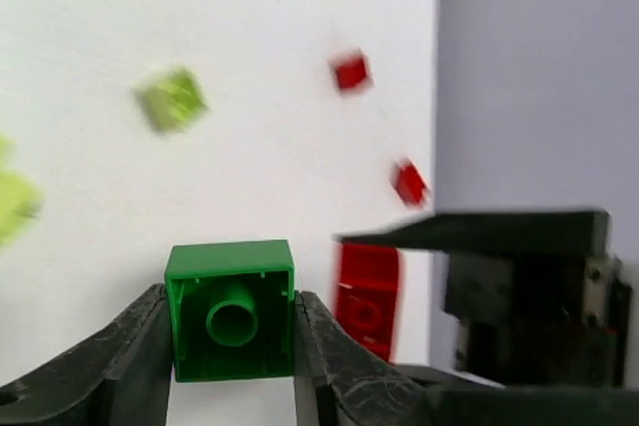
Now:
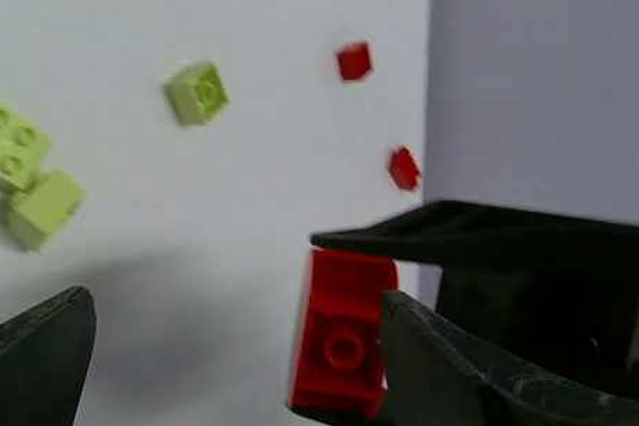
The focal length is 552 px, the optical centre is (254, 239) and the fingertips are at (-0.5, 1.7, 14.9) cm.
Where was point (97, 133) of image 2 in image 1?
[65, 137]
